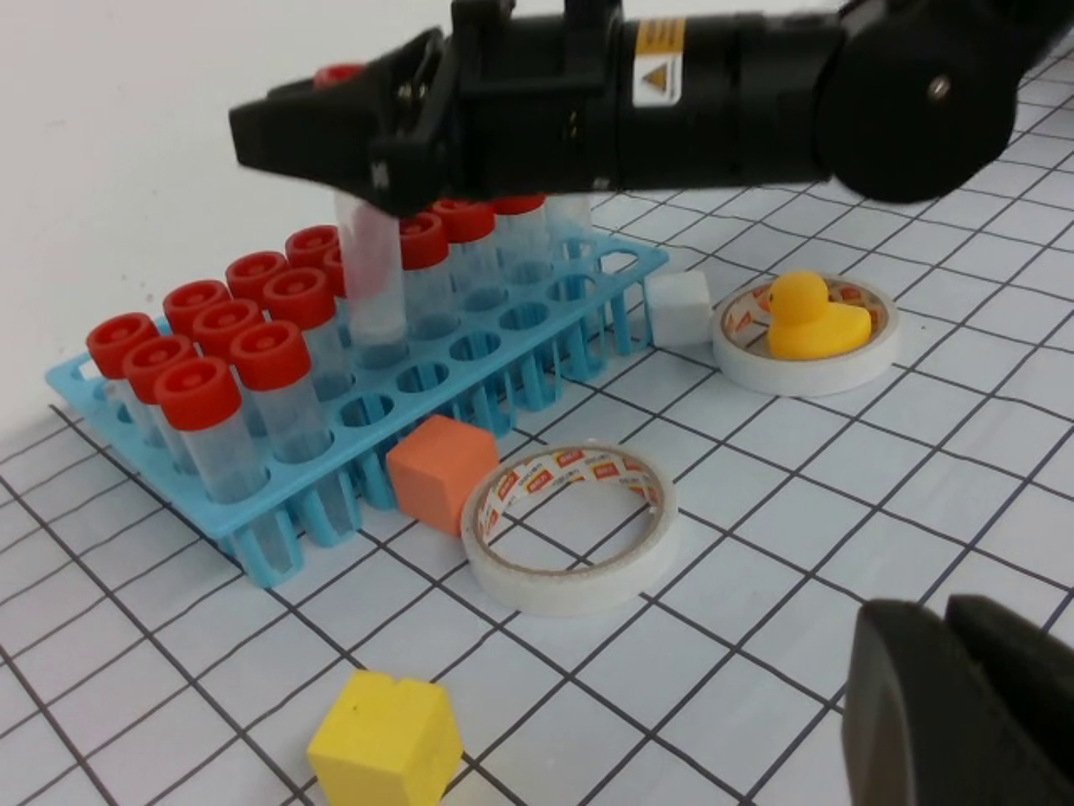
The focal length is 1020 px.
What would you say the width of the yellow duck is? 50 mm
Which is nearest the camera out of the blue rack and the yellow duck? the blue rack
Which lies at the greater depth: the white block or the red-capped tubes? the white block
